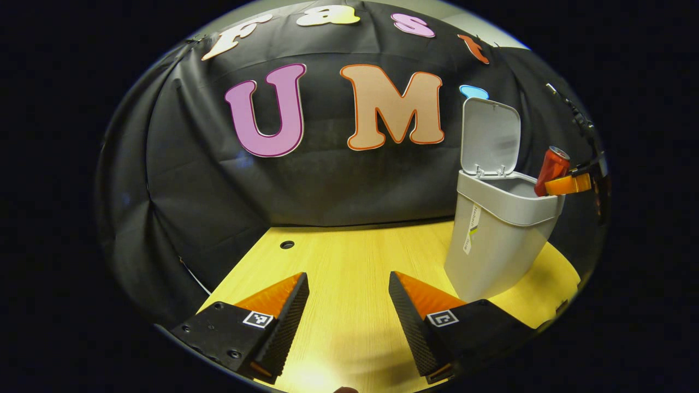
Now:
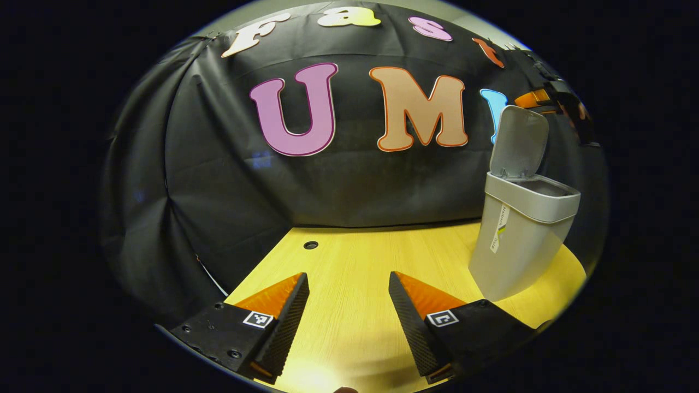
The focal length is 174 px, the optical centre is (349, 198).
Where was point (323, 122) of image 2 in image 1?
[292, 123]
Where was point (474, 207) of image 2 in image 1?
[451, 205]
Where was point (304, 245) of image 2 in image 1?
[281, 245]
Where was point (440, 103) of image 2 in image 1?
[414, 100]
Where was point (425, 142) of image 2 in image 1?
[397, 140]
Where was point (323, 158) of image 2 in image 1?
[294, 158]
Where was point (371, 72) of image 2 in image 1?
[342, 70]
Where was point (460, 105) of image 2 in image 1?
[437, 101]
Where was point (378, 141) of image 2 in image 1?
[348, 140]
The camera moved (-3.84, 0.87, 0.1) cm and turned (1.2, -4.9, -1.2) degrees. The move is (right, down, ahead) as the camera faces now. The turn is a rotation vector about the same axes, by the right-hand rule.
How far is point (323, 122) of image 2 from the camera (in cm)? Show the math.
Same point in image 1: (292, 123)
Lens distortion: too large to triangulate
Depth by eye ~ 40.9 cm
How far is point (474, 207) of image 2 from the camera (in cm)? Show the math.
Same point in image 1: (451, 205)
Lens distortion: too large to triangulate
Depth by eye ~ 51.3 cm
